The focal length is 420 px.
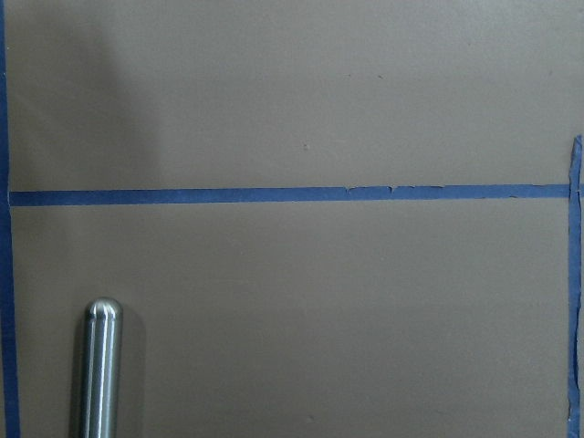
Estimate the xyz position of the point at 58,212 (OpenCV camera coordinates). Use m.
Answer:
(-0.159, -0.006, 0.288)

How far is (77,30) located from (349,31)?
0.185 metres

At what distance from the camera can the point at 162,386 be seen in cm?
29.4

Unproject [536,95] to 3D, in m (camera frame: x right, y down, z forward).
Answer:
(0.175, -0.090, 0.303)

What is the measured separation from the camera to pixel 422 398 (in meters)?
0.305

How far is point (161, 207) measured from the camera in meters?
0.291

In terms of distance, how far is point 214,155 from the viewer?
292 mm

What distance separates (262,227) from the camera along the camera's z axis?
0.295 m

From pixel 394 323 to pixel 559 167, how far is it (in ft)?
0.539

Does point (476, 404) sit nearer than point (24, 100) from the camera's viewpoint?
No

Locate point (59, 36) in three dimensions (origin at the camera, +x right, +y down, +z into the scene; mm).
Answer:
(-157, -125, 284)

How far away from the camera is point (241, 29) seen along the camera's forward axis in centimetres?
29.1

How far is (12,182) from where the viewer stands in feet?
0.937

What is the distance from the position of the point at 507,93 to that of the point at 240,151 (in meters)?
0.194

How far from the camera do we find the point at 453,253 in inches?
11.94

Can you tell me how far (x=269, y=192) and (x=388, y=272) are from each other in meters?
0.101

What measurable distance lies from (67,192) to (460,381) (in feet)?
1.005

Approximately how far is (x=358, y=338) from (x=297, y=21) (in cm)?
22.6

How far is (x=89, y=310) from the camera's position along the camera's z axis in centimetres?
27.4
